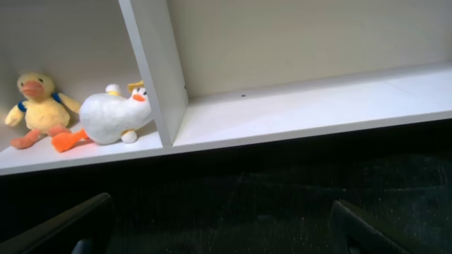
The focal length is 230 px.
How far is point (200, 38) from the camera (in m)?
0.437
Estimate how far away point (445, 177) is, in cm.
32.3
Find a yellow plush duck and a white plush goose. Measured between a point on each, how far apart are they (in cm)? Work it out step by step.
Yellow plush duck: pixel (37, 109), depth ≈ 39.6 cm
White plush goose: pixel (109, 120), depth ≈ 32.8 cm
Offset across the image ≈ 16.1 cm
Depth offset = 39.6 - 32.8 = 6.8 cm
Straight-line distance = √(offset across the image² + depth offset²) = √(16.1² + 6.8²) = 17.5 cm
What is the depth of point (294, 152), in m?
0.414
